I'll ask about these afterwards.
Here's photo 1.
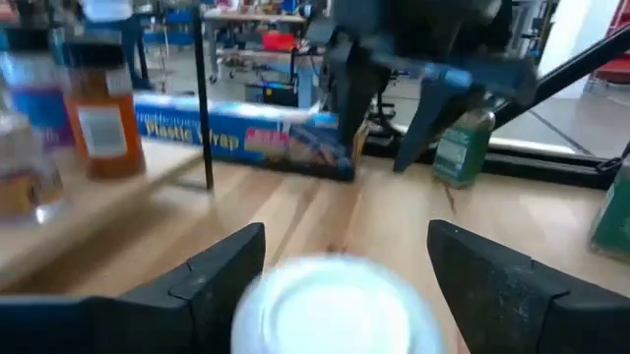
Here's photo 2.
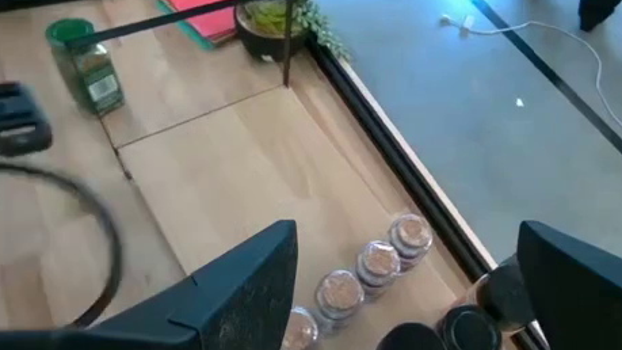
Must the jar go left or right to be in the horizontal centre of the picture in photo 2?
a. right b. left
b
